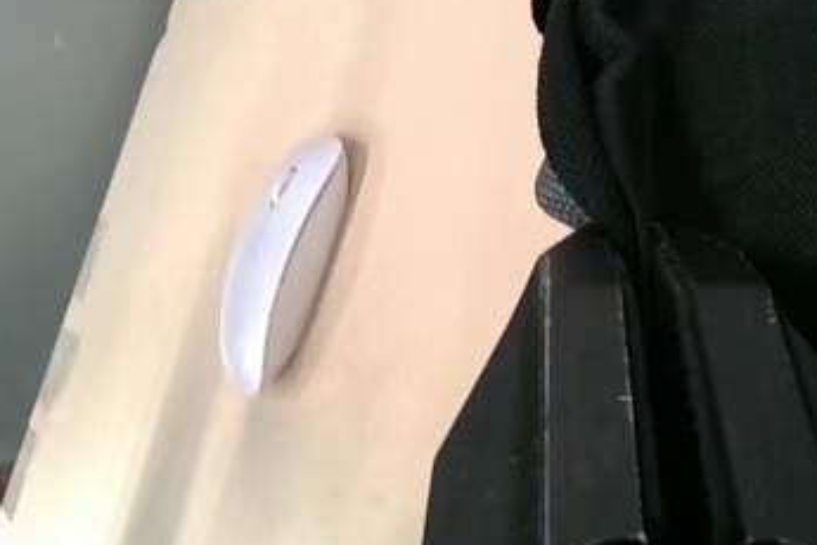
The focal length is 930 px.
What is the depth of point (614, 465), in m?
0.061
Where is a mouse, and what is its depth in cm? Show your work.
Position in the image: (287, 245)
Opposite edges: (234, 382), (326, 138)
Size in the image = sqrt((326 - 234)^2 + (382 - 138)^2) = 261 px
Real size: about 10.0 cm
Distance = focal length * real size / size in the image = 930 * 10.0 / 261 = 35.6 cm
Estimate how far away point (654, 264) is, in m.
0.082
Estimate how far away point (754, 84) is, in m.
0.113
